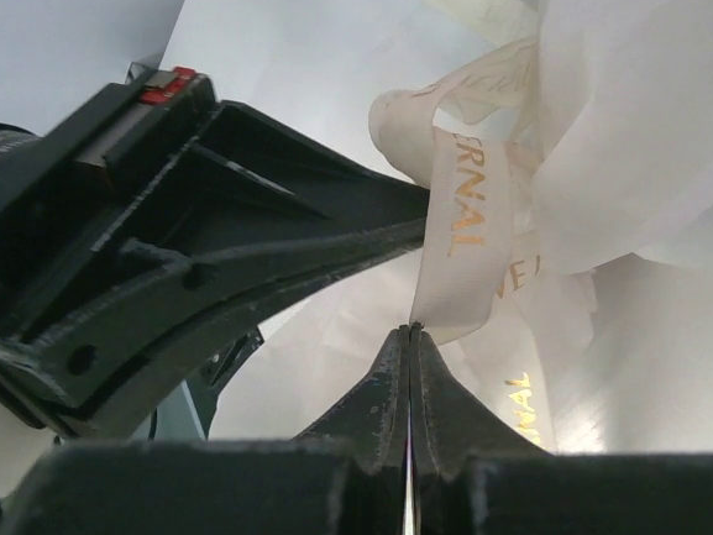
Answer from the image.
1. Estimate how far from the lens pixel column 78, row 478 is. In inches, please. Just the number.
1.3
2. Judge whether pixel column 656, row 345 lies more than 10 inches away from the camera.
nope
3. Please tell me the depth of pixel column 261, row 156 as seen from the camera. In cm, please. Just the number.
18.3
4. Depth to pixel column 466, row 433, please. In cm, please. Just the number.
7.7
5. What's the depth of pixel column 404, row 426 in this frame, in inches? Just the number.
3.2
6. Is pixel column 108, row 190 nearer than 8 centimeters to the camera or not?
nope
